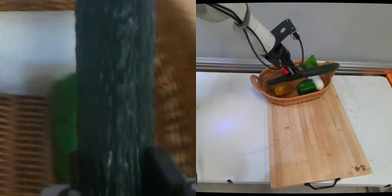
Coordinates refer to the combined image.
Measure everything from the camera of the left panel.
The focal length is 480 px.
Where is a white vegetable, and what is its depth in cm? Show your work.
Position in the image: (9, 53)
Opposite edges: (12, 11), (14, 94)
Size in pixels = √((14 − 12)² + (94 − 11)²) = 83 px
Real size ≈ 5.7 cm
Distance from the camera = focal length × real size / size in pixels = 480 × 5.7 / 83 = 33.0 cm
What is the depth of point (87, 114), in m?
0.177
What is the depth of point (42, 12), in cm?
33.3
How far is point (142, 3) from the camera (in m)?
0.176
